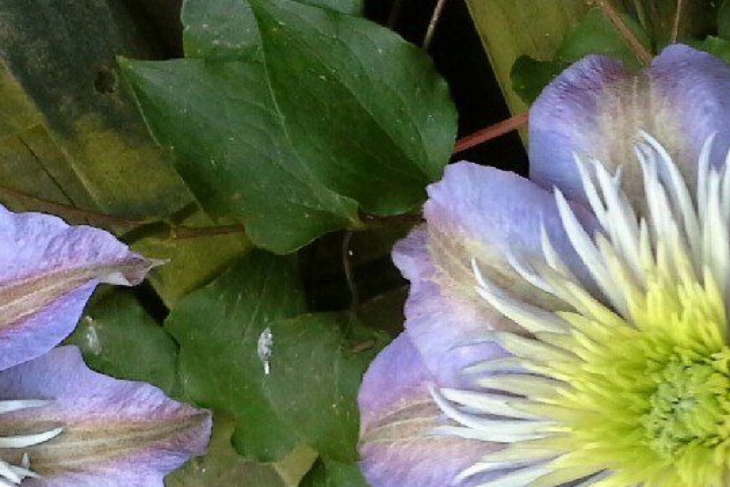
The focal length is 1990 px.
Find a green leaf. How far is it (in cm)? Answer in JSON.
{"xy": [302, 122], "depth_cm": 33.8}
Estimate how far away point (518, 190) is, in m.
0.302
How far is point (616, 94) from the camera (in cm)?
30.1
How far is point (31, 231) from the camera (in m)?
0.300
